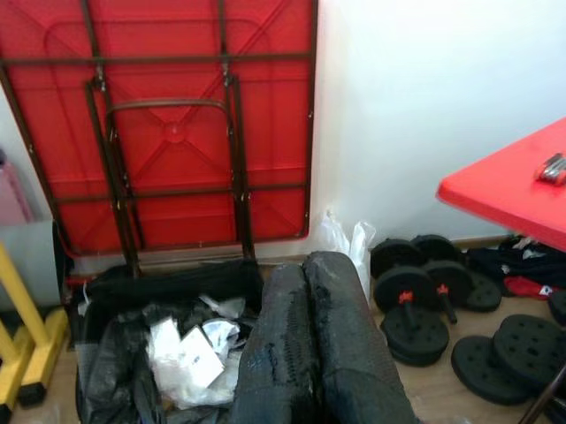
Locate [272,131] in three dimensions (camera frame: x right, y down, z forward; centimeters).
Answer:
(-4.5, -25.1, 112.8)

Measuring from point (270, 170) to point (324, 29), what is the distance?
461 mm

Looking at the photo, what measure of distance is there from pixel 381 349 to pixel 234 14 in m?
1.050

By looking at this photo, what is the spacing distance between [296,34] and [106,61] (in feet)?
1.715

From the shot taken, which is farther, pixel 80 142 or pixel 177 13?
pixel 80 142

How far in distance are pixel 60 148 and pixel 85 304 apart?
54.5 cm

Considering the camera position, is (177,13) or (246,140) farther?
(246,140)

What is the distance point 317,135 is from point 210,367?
31.21 inches

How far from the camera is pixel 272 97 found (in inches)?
42.41

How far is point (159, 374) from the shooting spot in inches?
34.46

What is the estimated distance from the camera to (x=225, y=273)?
1.029 m

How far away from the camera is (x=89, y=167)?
1.097 meters

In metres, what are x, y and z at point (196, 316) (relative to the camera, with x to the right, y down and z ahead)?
(-0.248, 0.291, 0.981)

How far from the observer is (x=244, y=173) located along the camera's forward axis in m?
1.124

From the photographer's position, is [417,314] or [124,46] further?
[417,314]

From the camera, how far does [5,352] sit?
102.6 centimetres

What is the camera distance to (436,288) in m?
1.206

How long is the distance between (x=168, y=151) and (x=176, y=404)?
2.303ft

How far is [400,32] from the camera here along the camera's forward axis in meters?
1.115

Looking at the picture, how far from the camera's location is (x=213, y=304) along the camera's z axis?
1.019 meters

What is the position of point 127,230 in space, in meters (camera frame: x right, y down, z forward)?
(-0.514, 0.063, 1.153)
